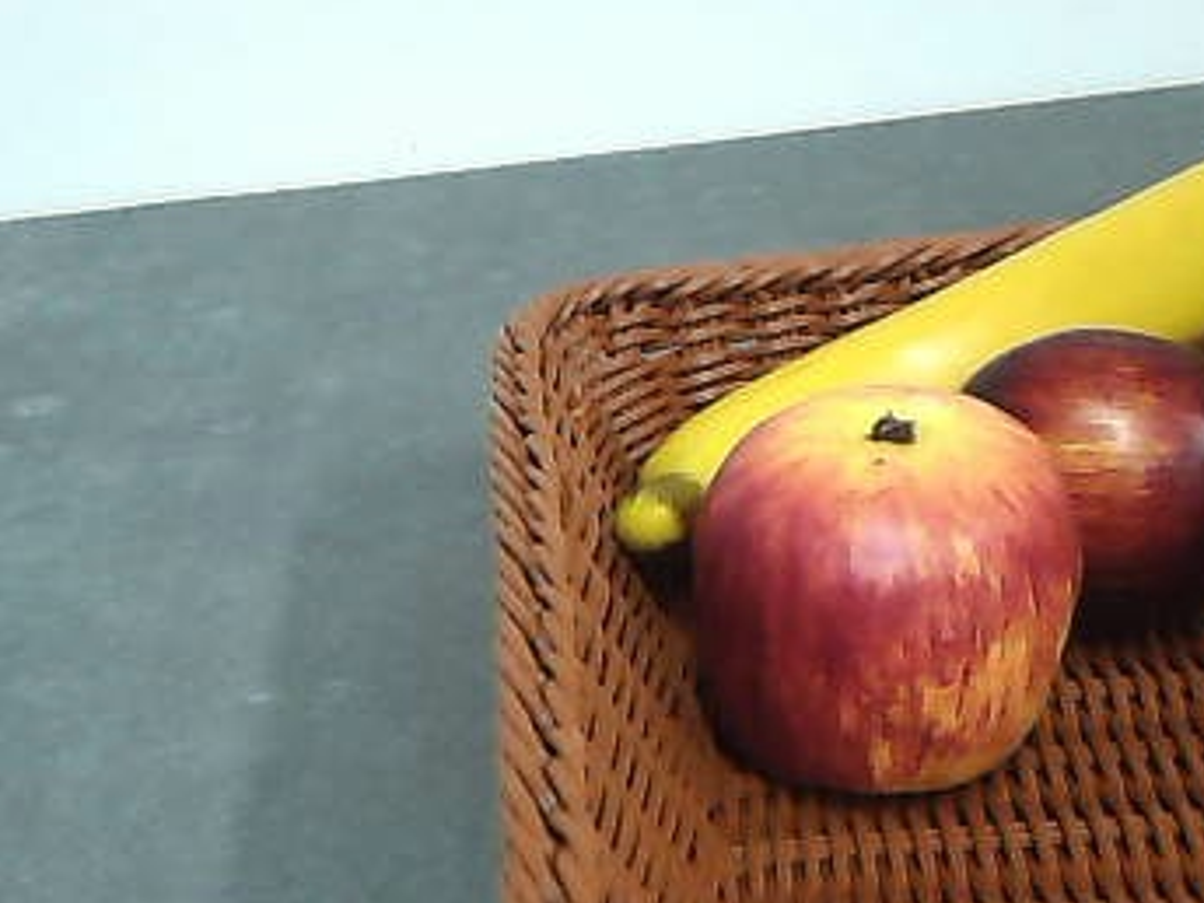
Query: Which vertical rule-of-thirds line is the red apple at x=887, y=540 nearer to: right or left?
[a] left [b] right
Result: [b]
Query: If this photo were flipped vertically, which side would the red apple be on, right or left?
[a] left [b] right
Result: [b]
